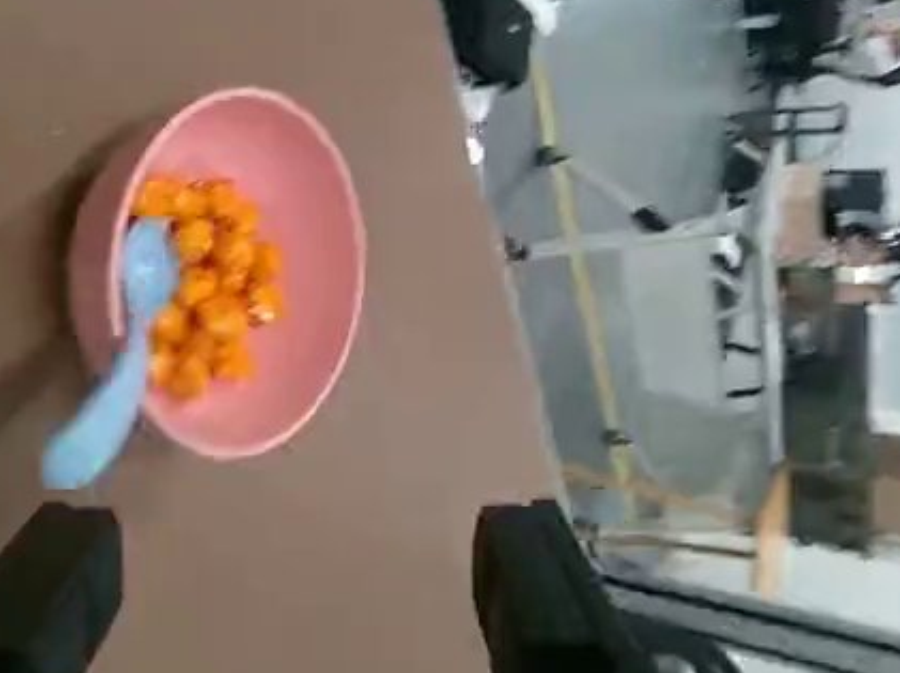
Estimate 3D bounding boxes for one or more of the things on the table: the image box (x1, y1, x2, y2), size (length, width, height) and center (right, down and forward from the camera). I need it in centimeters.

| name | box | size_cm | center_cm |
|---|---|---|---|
| pink bowl | [71, 88, 366, 459] | [12.8, 12.7, 5.6] | [-9.4, -2.4, 30.8] |

